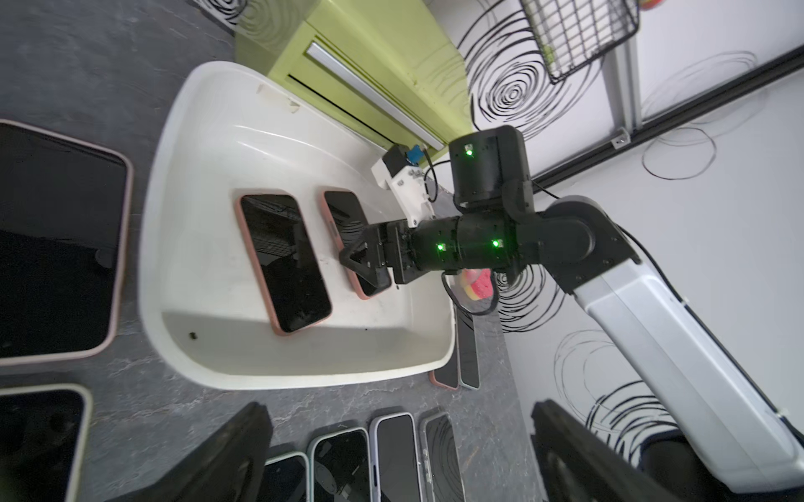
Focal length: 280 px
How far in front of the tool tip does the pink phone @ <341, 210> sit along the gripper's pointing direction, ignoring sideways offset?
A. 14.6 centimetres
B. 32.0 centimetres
B. 32.0 centimetres
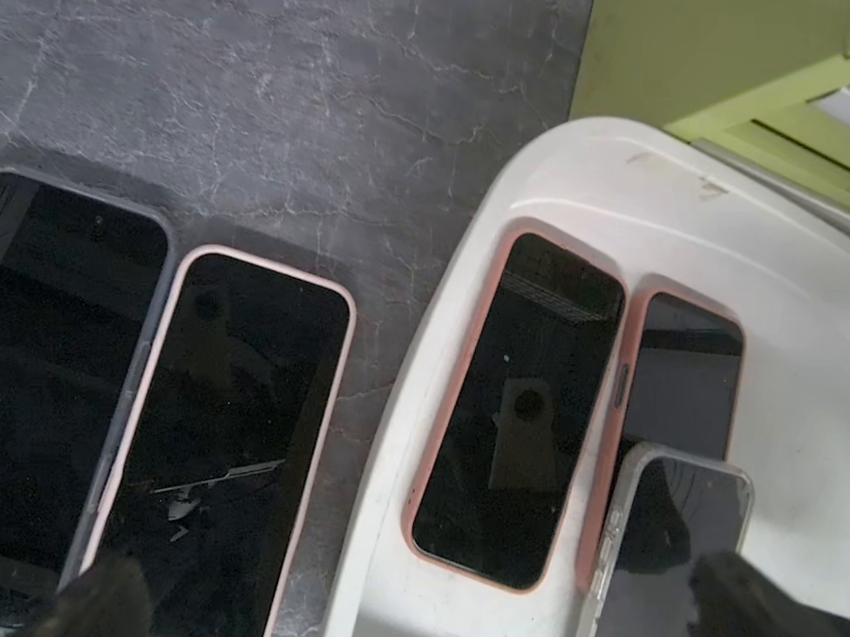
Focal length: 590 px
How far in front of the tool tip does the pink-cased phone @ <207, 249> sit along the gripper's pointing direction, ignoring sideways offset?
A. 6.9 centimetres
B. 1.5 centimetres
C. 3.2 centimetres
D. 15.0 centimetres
D. 15.0 centimetres
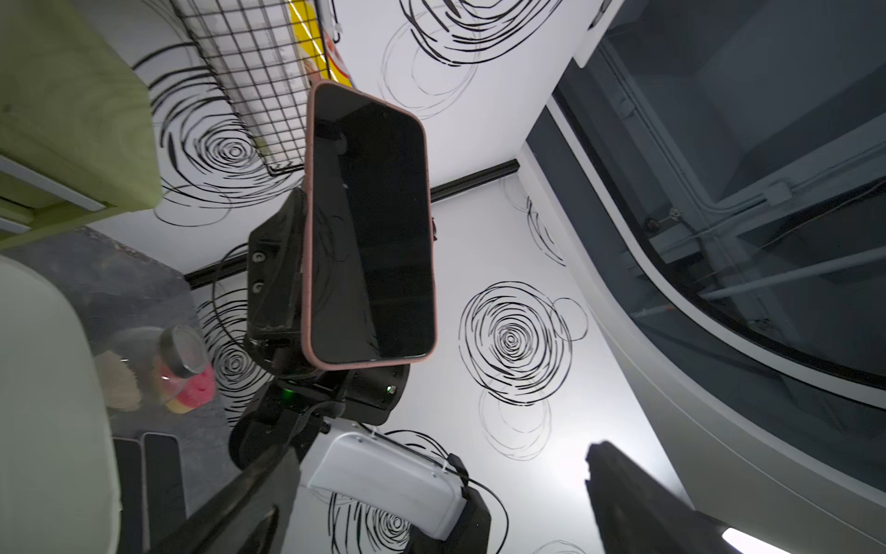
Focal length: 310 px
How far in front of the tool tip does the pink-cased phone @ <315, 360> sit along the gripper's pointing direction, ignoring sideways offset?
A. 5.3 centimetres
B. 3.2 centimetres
A. 5.3 centimetres
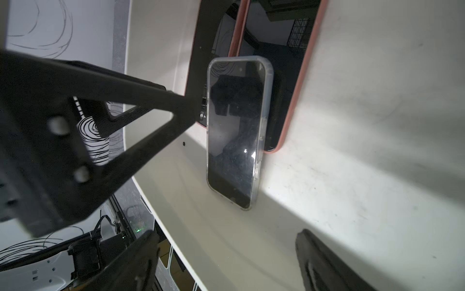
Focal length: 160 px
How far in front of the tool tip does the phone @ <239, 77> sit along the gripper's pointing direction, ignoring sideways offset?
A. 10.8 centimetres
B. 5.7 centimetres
A. 10.8 centimetres
